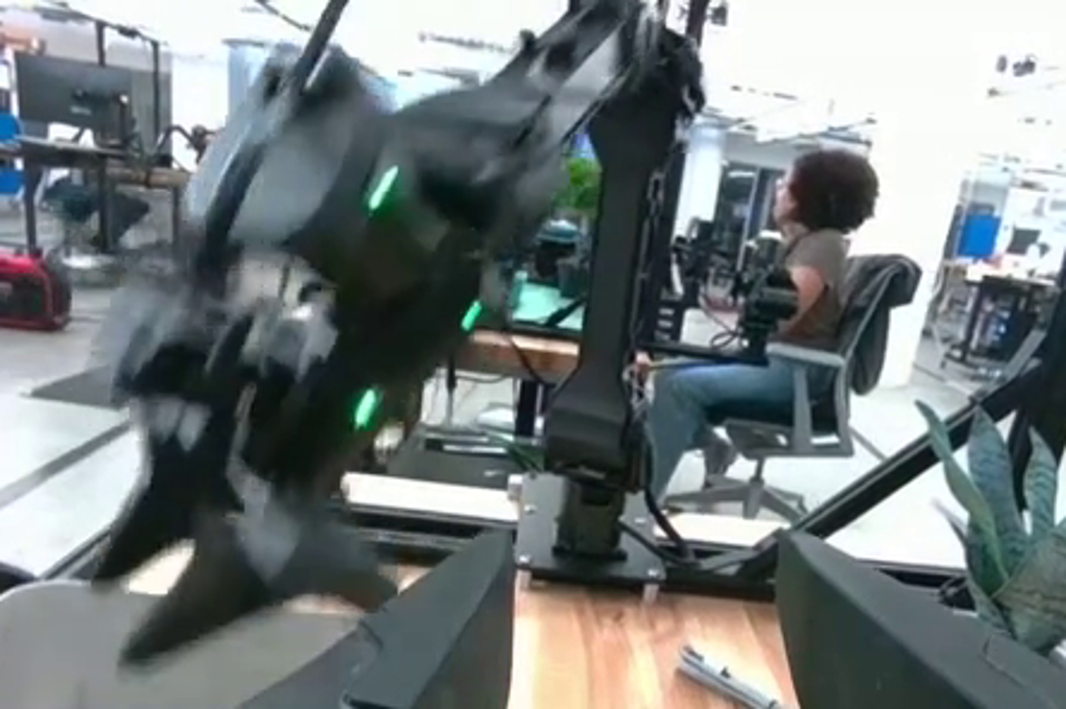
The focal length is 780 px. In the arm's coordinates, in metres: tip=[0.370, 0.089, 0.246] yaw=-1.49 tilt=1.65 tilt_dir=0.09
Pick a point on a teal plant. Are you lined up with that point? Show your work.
Teal plant: pixel (1050, 566)
Spot straight below the gripper: below the image
Offset right in the image ≈ 0.264 m
Offset up in the image ≈ 0.306 m
Image right, in the arm's axes = (cos(yaw), sin(yaw)) = (cos(-1.49), sin(-1.49)) = (0.081, -0.997)
Image up, in the arm's axes = (-sin(yaw), cos(yaw)) = (0.997, 0.081)
Move = offset right × image right + offset up × image up = 0.264 × (0.081, -0.997) + 0.306 × (0.997, 0.081) = (0.326, -0.238) m
New position = tip + move = (0.370, 0.089) + (0.326, -0.238) = (0.696, -0.149) m
Distance to move = √(0.326² + (-0.238)²) = 0.404 m
Lined up (within 0.02 m)? 0.404 ≥ 0.02, so no
